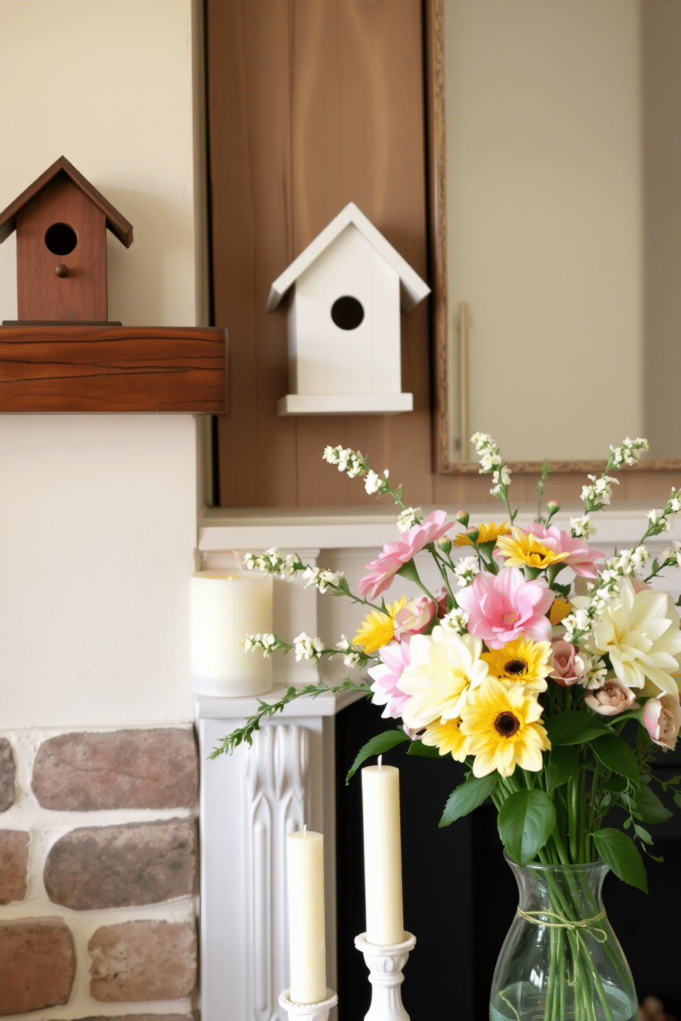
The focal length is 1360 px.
Of the white pillar candle at [382, 853] and the birdhouse base ledge at [345, 403], the more remote from the camera is the birdhouse base ledge.
Of the white birdhouse at [346, 320] and the twine tied around vase at [570, 927], the more remote from the camera is the white birdhouse.
Measured along its longest side, the white pillar candle at [382, 853] is about 4.7 inches.
The true length of the birdhouse base ledge at [345, 403], not its pixel size, is 5.5 inches.
The estimated width of the white birdhouse at [346, 320] is 5.4 inches.
To fit around the twine tied around vase at [570, 927], the fingers should spread 3.1 inches.
